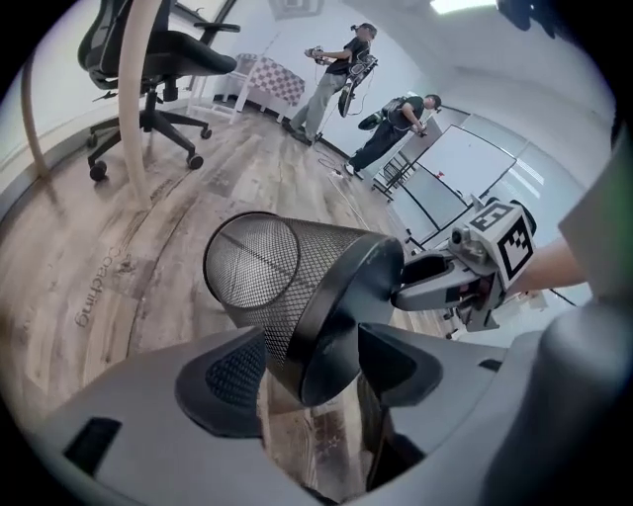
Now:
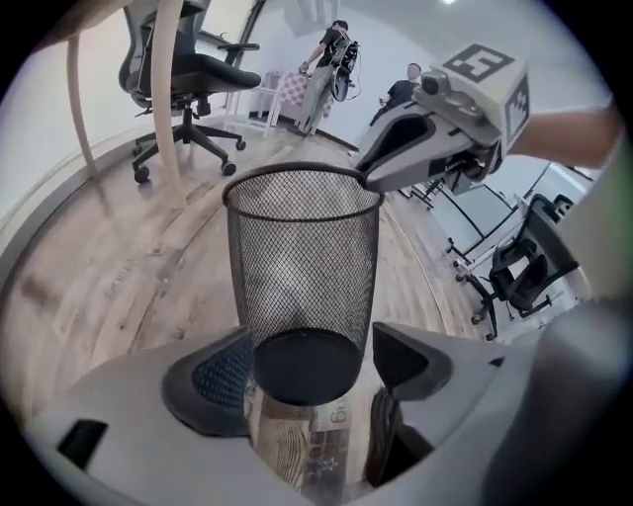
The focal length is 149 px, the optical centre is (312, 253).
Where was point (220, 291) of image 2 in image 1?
[205, 303]
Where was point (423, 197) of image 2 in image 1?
[384, 190]
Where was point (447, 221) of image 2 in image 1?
[406, 214]
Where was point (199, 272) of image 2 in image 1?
[178, 285]
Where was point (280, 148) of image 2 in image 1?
[247, 137]
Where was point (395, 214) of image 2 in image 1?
[358, 207]
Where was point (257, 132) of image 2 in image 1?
[223, 119]
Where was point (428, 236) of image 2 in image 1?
[389, 228]
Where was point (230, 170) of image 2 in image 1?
[197, 163]
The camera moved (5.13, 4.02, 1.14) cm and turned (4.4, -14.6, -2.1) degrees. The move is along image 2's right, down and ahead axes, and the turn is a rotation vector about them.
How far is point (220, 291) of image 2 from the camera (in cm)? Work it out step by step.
Match in image 1: (205, 303)
Lens distortion: too large to triangulate
Estimated depth ≈ 31.3 cm
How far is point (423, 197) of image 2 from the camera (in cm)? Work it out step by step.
Match in image 1: (384, 190)
Lens distortion: too large to triangulate
Estimated depth ≈ 215.8 cm
